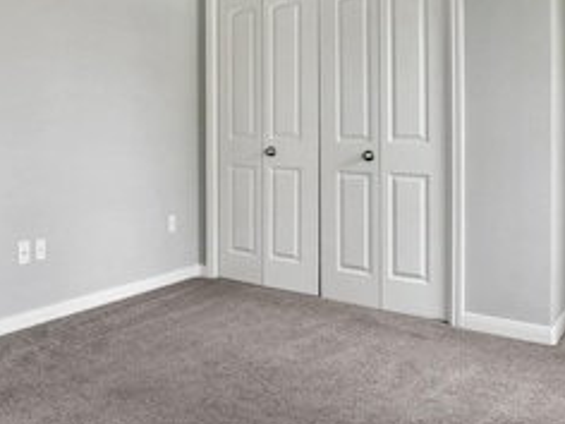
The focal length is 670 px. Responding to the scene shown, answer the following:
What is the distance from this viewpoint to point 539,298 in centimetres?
393

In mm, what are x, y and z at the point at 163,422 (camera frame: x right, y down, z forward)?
(-464, 783, 2610)

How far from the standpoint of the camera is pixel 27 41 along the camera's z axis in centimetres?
338

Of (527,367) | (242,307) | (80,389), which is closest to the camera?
(80,389)

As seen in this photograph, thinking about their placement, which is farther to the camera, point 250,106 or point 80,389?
point 250,106

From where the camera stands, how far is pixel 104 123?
13.1ft

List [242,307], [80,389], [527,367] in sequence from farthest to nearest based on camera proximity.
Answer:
[242,307], [527,367], [80,389]

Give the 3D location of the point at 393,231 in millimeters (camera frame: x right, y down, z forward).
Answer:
(591, 88, 4266)

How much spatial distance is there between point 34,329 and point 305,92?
2.23m

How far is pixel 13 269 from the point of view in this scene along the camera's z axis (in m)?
3.44

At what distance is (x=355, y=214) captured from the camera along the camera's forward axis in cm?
438

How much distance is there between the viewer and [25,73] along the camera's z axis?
3.39 metres

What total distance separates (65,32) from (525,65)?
2.45 m

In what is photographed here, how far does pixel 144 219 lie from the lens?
4399 millimetres

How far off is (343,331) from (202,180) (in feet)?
5.14

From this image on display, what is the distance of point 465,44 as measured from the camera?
3.92m

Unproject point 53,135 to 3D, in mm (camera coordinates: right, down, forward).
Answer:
(-1291, -425, 3617)

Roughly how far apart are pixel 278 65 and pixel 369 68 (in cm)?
62

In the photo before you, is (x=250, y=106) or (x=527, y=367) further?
(x=250, y=106)

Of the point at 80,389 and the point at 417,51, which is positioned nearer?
the point at 80,389

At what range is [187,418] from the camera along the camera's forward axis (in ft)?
8.78

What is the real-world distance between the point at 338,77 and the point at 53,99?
1.77 m

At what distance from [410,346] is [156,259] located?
1673mm
